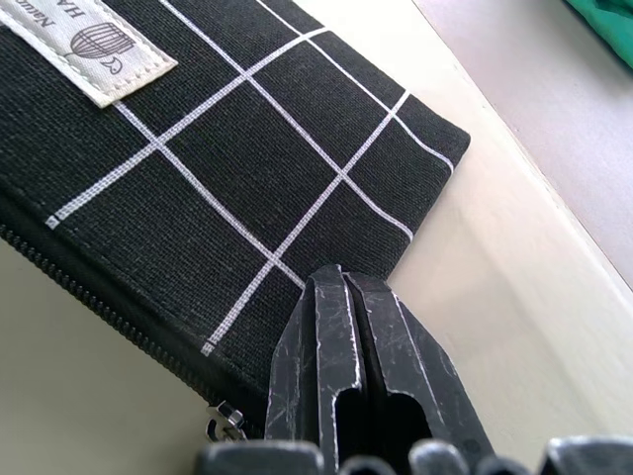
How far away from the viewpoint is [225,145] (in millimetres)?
103

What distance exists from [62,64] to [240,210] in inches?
2.12

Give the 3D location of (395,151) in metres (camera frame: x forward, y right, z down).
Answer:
(0.127, 0.027, -0.028)

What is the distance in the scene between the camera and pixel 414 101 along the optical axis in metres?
0.139

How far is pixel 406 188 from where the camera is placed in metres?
0.124

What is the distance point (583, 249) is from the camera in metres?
0.137

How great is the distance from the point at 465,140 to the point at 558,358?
8.0 cm

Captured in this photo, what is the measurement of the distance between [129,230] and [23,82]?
0.139 ft

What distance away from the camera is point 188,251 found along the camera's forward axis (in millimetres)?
88

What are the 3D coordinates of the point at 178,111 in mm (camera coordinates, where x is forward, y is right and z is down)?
(101, -34, -33)

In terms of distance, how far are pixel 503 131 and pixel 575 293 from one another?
0.068m

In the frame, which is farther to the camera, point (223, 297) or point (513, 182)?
point (513, 182)

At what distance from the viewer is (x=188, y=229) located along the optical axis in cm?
9.0

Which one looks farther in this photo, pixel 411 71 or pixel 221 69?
pixel 411 71

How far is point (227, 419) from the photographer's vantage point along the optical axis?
0.082m

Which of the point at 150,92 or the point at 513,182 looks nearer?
the point at 150,92

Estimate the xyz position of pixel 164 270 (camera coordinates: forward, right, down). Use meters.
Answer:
(0.084, -0.032, 0.007)

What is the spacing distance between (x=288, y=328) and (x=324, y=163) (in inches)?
2.22

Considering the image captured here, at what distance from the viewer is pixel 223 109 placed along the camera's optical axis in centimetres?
10.7

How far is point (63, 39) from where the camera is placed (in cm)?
9.5

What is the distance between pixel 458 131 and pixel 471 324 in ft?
0.236
